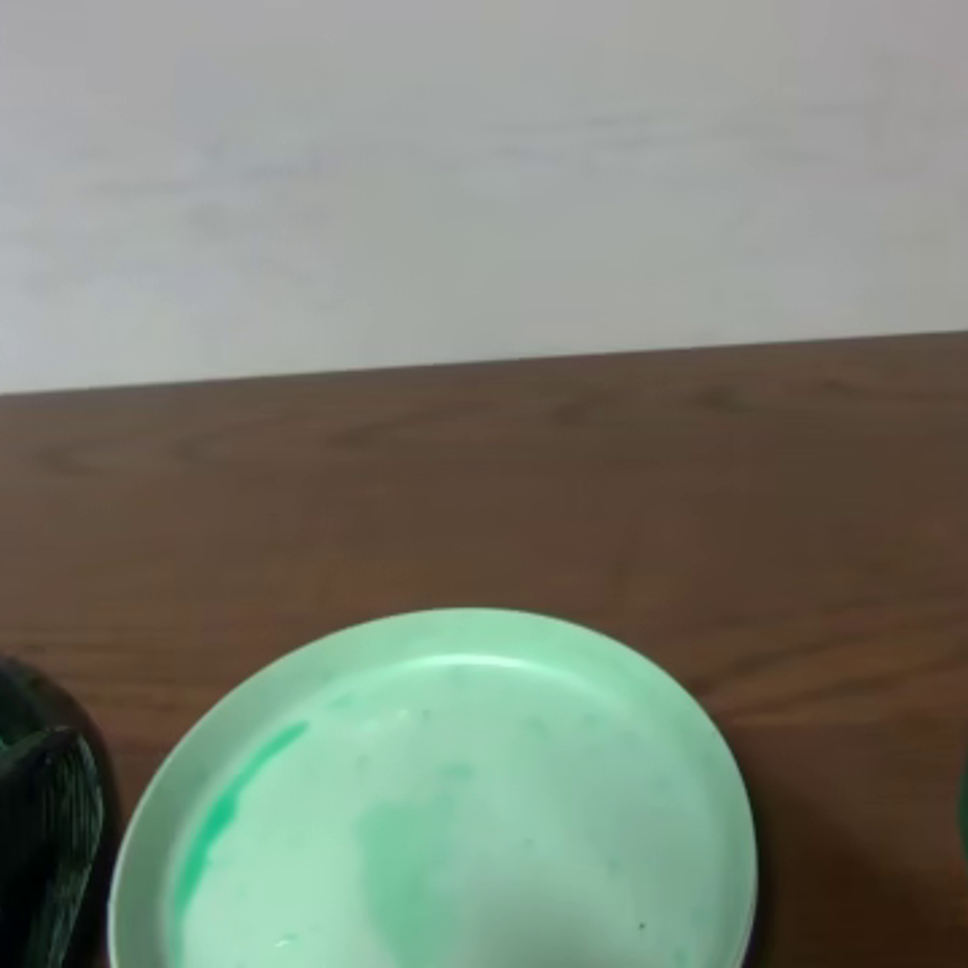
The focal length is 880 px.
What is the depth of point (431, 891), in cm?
26.7
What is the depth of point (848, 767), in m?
0.302
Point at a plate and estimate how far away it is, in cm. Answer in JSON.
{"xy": [450, 802], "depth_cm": 29.3}
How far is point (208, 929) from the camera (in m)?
0.261
